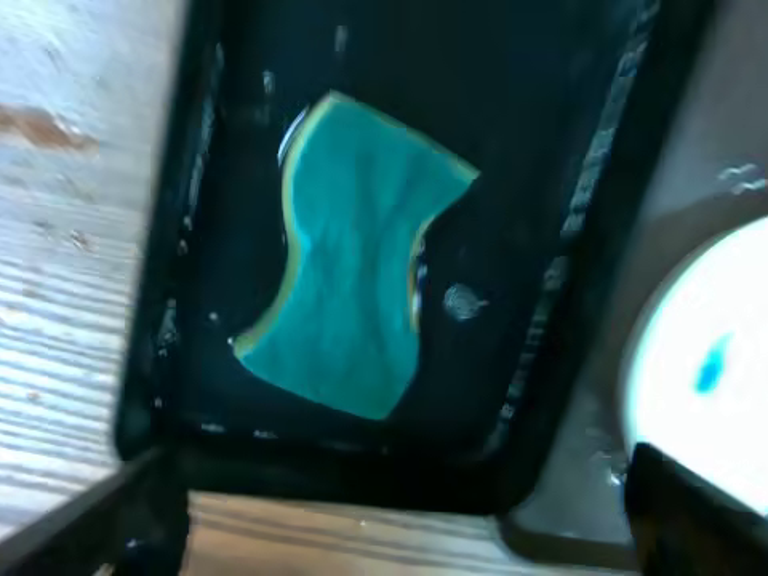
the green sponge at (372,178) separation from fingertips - 13.5cm.
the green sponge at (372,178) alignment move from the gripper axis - 1.4cm left and 2.1cm up.
